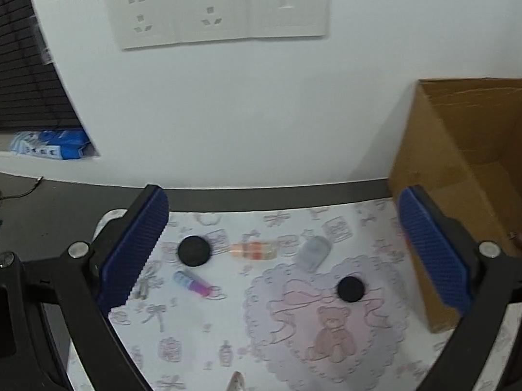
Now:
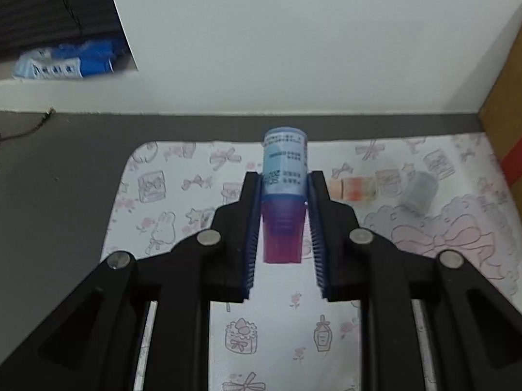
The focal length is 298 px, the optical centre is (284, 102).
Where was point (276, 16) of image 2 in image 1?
[186, 124]
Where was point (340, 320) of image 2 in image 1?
[238, 345]
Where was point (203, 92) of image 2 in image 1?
[149, 173]
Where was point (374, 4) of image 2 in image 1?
[258, 111]
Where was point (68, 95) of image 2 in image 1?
[53, 167]
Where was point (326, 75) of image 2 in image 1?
[236, 161]
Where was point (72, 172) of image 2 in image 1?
[59, 229]
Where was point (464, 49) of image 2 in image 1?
[353, 133]
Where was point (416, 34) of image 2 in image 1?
[302, 128]
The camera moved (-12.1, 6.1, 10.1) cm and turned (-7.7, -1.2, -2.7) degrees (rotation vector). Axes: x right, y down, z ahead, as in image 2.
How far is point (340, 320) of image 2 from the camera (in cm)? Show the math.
Match in image 1: (238, 345)
Lens distortion: too large to triangulate
Depth ~ 22.9 cm
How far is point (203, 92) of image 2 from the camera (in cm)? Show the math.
Match in image 1: (149, 173)
Lens distortion: too large to triangulate
Depth ~ 38.9 cm
